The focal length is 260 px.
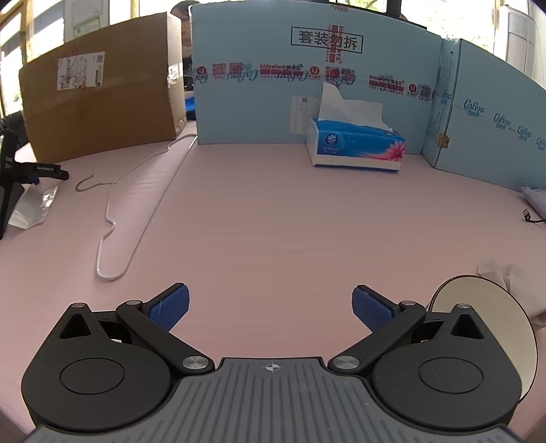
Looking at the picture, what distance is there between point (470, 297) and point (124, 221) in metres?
0.362

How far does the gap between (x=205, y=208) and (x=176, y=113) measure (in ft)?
1.019

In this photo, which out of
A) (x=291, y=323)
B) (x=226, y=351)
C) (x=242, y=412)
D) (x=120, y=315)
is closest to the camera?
(x=242, y=412)

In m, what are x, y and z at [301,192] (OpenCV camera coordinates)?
(0.038, -0.048, 0.330)

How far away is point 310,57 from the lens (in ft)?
1.186

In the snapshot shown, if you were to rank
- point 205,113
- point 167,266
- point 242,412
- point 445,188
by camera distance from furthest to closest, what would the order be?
1. point 205,113
2. point 445,188
3. point 167,266
4. point 242,412

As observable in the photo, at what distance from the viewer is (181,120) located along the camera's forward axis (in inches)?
20.43

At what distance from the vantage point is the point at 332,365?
60mm

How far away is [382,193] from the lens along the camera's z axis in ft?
1.105

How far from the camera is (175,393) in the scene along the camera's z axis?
0.158 ft

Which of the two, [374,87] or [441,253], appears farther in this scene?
[374,87]

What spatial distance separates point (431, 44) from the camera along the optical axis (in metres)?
0.316

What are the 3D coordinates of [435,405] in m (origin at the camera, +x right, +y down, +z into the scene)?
(0.037, 0.040, 0.039)

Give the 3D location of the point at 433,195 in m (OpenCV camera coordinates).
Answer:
(0.256, -0.053, 0.343)

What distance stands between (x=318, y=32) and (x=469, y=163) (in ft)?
1.273

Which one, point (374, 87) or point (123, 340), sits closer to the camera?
point (123, 340)

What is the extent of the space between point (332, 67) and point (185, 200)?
33.2 cm

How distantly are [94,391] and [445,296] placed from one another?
0.203 metres

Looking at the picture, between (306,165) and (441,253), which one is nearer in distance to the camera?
(441,253)

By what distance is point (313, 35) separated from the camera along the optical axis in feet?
1.104

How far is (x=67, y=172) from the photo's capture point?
0.368 meters

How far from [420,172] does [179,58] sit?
549 mm

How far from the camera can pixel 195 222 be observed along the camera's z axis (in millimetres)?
276
